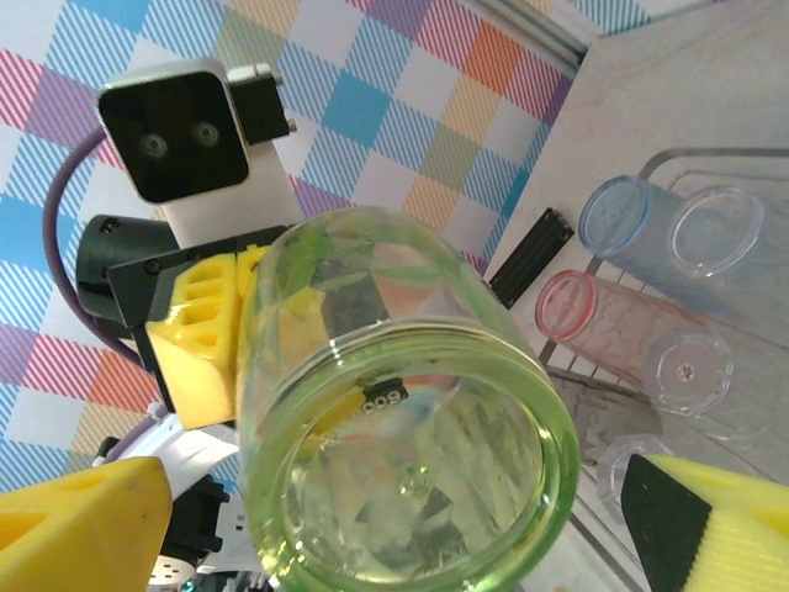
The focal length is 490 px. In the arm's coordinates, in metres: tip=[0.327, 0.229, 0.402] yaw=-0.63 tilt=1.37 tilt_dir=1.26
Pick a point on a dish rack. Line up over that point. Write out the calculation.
Dish rack: pixel (609, 407)
Going straight down, the gripper lands at: (396, 480)
Error right in the picture ≈ -0.136 m, after correcting for the viewing angle (in raw pixels, the point is right of the landing spot)
Error up in the picture ≈ 0.173 m
Picture right, in the arm's axes = (cos(yaw), sin(yaw)) = (cos(-0.63), sin(-0.63)) = (0.808, -0.589)
Picture up, in the arm's axes = (-sin(yaw), cos(yaw)) = (0.589, 0.808)
Move = error right × picture right + error up × picture up = -0.136 × (0.808, -0.589) + 0.173 × (0.589, 0.808) = (-0.008, 0.220) m
New position = tip + move = (0.327, 0.229) + (-0.008, 0.220) = (0.319, 0.449) m
Distance to move = √((-0.008)² + 0.220²) = 0.220 m
Lined up before the move (within 0.02 m)? 0.220 ≥ 0.02, so no
